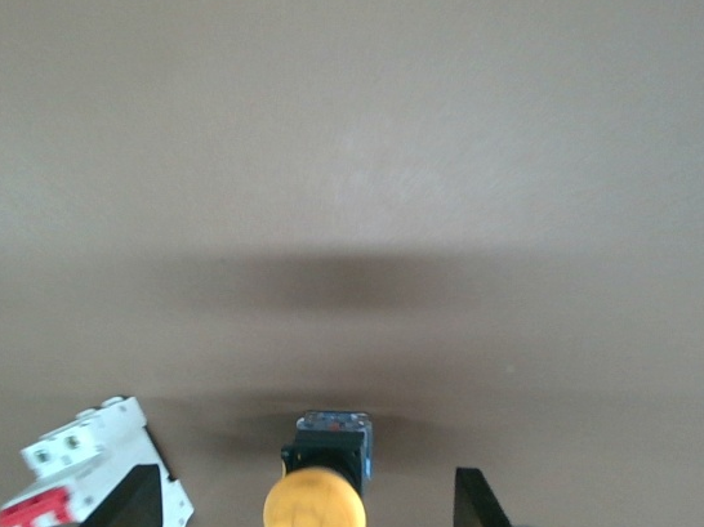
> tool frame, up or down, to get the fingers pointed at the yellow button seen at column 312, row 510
down
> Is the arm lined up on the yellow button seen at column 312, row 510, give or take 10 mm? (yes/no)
no
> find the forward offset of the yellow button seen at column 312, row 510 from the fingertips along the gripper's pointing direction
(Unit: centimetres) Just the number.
1.7
